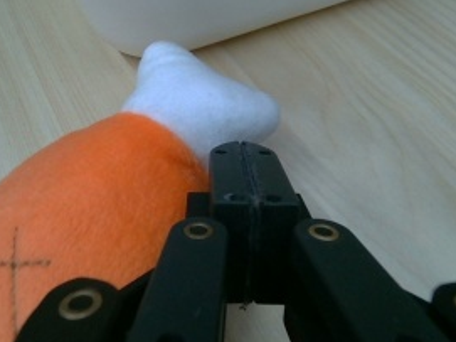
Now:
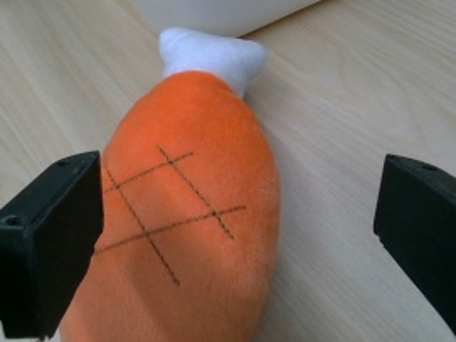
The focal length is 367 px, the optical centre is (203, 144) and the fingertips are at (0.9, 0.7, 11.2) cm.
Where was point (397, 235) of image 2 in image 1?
out of view
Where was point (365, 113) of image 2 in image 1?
[345, 175]
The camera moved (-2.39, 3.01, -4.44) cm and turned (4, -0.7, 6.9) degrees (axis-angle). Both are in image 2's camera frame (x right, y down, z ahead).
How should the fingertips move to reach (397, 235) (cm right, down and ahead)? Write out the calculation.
In image 1: out of view, so can't triangulate
Depth by eye ≈ 8.7 cm
Right of the camera = (x - centre x) · depth / focal length = (397 - 203) · 8.7 / 367 = 4.6 cm
Down from the camera = (y - centre y) · depth / focal length = (235 - 144) · 8.7 / 367 = 2.2 cm
From the fingertips = (right, down, depth) - fingertips = (4.6, 2.2, 8.7) - (0.9, 0.7, 11.2) = (3.7, 1.5, -2.5) cm
Would the fingertips close on that exact spot? maybe
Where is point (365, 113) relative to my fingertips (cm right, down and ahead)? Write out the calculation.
In image 1: (345, 175)
Lens distortion: small
Corrected for the turn = (345, 175) rotated by (-4, 0.7, -6.9) degrees = (355, 183)
Disparity in y = 183 - 113 = 70 px
Pixels from centre = 183 - 144 = 39 px
Depth = (focal length · move down - pixels from centre · move ahead) / disparity = (367 · 3.01 - 39 · (-4.44)) / 70 = (1104.67 - (-173.16)) / 70 = 1277.83 / 70 = 18.3 cm
Right of the camera = (x - centre x) · depth / focal length = (365 - 203) · 18.3 / 367 = 8.1 cm
Down from the camera = (y - centre y) · depth / focal length = (113 - 144) · 18.3 / 367 = -1.5 cm
From the fingertips = (right, down, depth) - fingertips = (8.1, -1.5, 18.3) - (0.9, 0.7, 11.2) = (7.2, -2.2, 7.1) cm
Would the fingertips close on that exact spot? no
